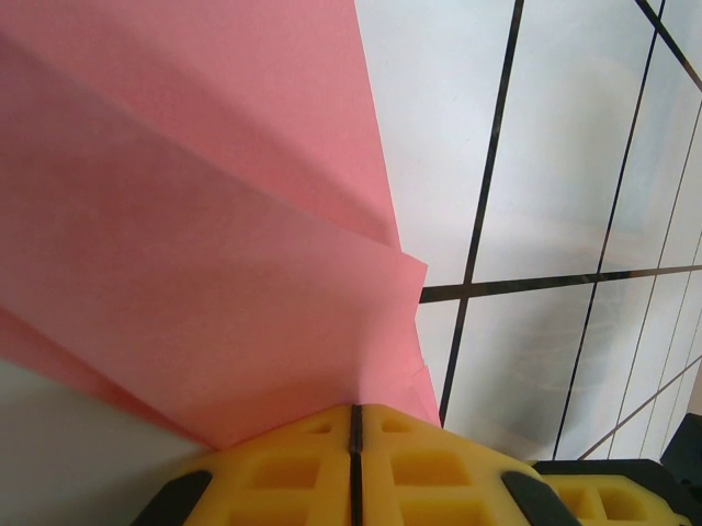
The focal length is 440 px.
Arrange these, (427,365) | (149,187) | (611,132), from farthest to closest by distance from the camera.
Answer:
(611,132) → (427,365) → (149,187)

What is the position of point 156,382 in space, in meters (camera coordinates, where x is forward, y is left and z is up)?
(0.064, 0.029, -0.017)

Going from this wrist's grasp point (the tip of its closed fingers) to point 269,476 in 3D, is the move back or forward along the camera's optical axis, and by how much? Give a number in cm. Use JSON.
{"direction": "back", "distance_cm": 2.3}

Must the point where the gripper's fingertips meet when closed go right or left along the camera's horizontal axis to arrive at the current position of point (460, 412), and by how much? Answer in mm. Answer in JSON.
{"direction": "right", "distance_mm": 31}

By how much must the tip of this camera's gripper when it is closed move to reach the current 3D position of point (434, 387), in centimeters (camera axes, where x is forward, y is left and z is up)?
(2.2, -2.2, 0.2)

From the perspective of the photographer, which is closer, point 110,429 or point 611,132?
point 110,429

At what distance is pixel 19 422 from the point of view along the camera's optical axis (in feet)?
0.17

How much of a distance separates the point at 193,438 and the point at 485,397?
3.79 inches

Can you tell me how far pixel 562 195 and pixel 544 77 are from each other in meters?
0.04

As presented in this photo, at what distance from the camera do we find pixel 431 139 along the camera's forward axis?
0.09 metres

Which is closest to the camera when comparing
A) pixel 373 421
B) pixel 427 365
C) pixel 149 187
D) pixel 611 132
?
pixel 149 187

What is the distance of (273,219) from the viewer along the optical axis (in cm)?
7.1

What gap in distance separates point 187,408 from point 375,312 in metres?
0.04

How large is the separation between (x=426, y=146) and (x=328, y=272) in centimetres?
3.5

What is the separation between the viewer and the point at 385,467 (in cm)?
6.5

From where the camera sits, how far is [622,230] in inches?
7.52

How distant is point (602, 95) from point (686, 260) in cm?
21.6

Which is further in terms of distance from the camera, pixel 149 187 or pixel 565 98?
pixel 565 98

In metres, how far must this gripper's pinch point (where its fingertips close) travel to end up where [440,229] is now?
0.05

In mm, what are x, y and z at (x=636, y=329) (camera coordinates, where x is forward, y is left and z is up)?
(248, -166, -37)

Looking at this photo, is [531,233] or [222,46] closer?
[222,46]

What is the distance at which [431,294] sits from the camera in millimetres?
105

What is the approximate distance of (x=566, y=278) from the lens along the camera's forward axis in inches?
6.29

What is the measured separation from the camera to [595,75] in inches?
5.46

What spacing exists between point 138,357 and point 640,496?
0.449 ft

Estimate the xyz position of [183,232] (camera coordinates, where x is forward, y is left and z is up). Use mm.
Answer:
(62, 24, 5)

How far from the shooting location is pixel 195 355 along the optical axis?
0.07 meters
